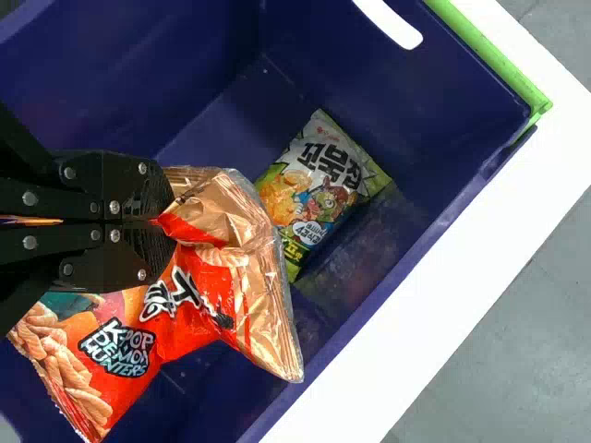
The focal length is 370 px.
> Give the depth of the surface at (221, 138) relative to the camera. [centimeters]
Close to 38 centimeters.
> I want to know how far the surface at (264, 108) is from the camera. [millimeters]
Looks like 385 millimeters.
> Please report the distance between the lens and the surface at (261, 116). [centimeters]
Close to 38 centimeters.
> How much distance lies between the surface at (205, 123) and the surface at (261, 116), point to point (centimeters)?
Estimated: 6 centimeters.
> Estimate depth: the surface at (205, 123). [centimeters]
Close to 38 centimeters.
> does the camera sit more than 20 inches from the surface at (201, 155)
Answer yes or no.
no
